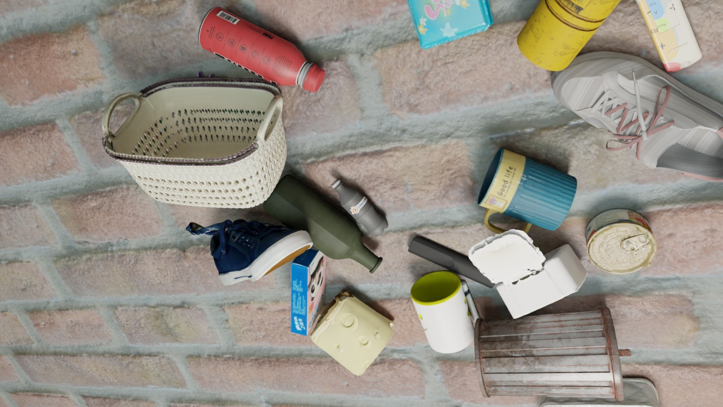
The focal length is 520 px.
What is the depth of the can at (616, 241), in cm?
71.5
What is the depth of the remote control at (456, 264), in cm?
82.8
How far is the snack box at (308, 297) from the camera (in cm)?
89.5
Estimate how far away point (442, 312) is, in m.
0.80
